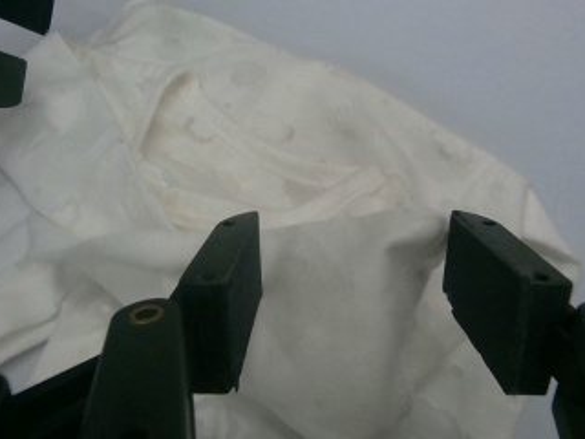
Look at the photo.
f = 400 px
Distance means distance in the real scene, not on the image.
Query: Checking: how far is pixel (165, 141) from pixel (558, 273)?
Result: 15.3 cm
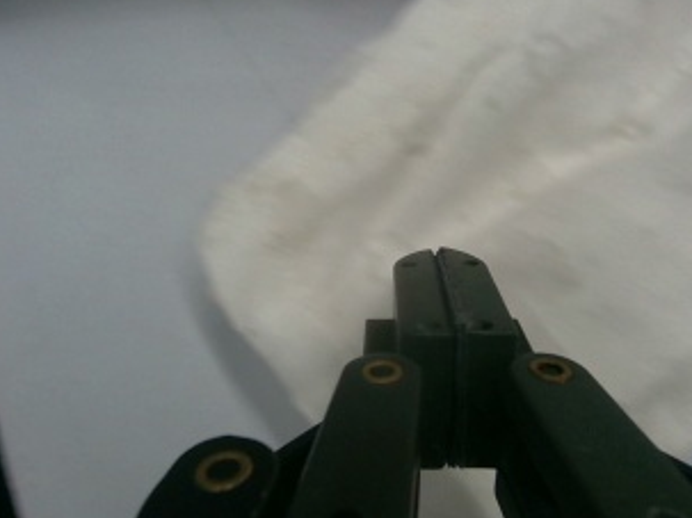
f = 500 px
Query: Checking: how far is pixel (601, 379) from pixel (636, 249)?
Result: 4.3 cm
